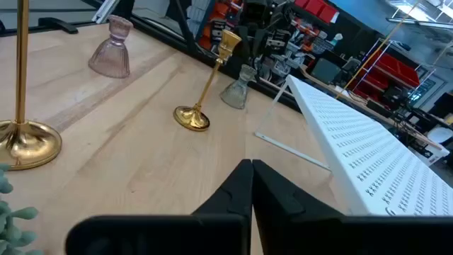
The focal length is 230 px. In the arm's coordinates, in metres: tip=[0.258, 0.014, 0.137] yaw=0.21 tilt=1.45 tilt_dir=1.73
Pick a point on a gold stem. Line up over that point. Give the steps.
Gold stem: pixel (21, 74)
Going straight down, the gripper lands: below the image
Gap right in the image ≈ -0.175 m
Gap up in the image ≈ 0.103 m
Image right, in the arm's axes = (cos(yaw), sin(yaw)) = (cos(0.21), sin(0.21)) = (0.978, 0.208)
Image up, in the arm's axes = (-sin(yaw), cos(yaw)) = (-0.208, 0.978)
Move = gap right * image right + gap up * image up = -0.175 * (0.978, 0.208) + 0.103 * (-0.208, 0.978) = (-0.193, 0.064) m
Target = tip + move = (0.258, 0.014) + (-0.193, 0.064) = (0.065, 0.078) m
Length of the move = sqrt((-0.193)^2 + 0.064^2) = 0.203 m
Lined up before moving (within 0.02 m)? 0.203 >= 0.02, so no
